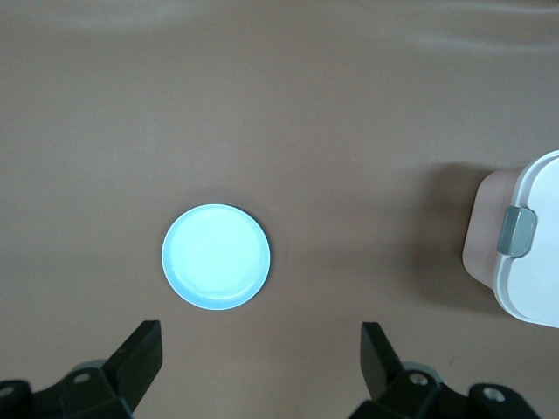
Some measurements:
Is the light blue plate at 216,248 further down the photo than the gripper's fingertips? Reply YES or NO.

NO.

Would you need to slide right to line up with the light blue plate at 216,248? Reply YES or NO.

NO

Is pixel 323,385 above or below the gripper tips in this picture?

Pixel 323,385 appears below the gripper tips in the picture.

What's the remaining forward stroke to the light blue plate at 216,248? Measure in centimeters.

The light blue plate at 216,248: 42.8cm.

